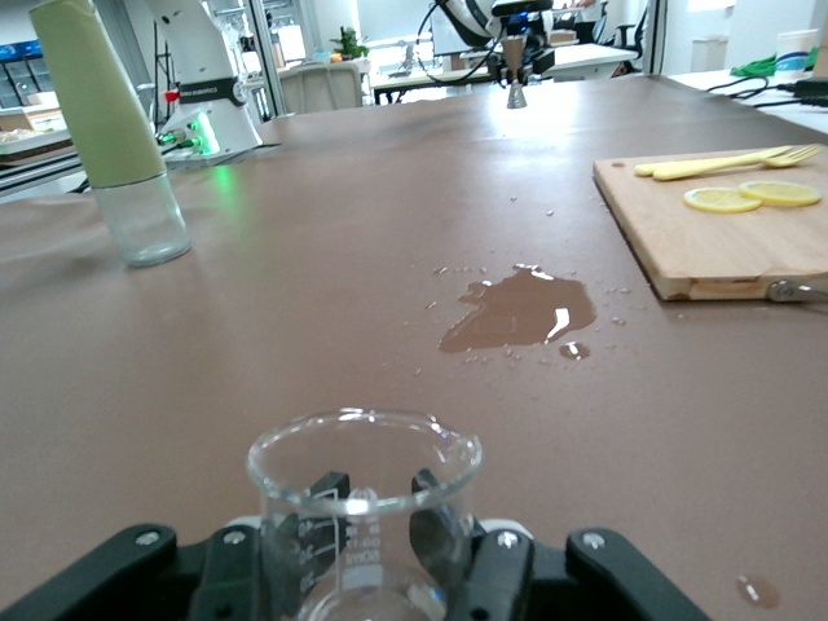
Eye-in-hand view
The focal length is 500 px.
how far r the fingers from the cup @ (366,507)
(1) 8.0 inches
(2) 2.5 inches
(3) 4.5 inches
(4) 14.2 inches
(2) 2.5 inches
